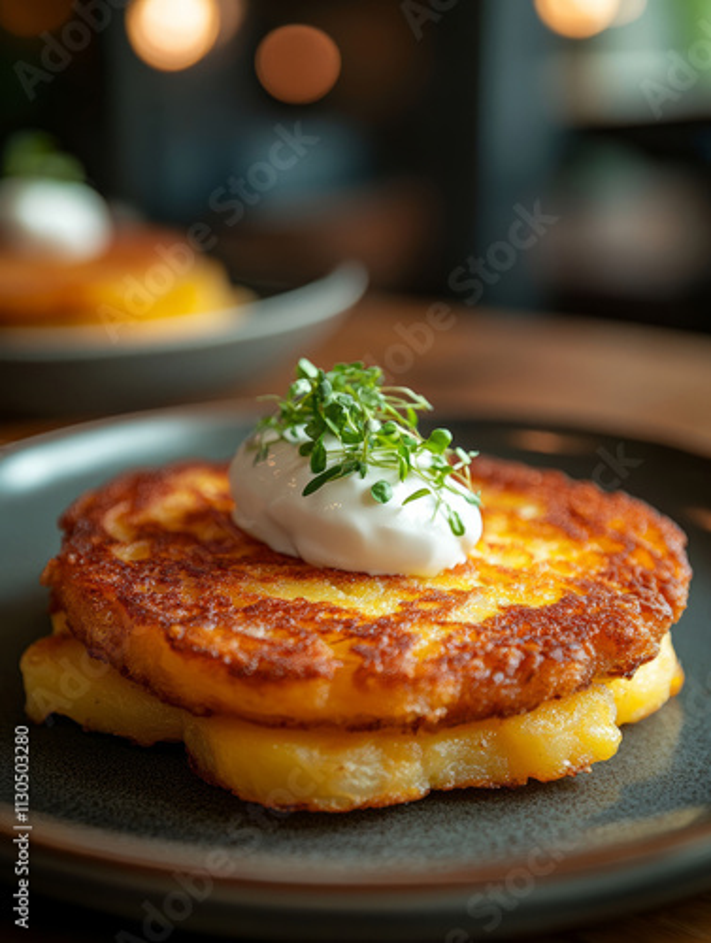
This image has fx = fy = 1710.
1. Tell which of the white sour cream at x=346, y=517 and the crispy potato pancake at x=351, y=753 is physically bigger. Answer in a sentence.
The crispy potato pancake comes out bigger.
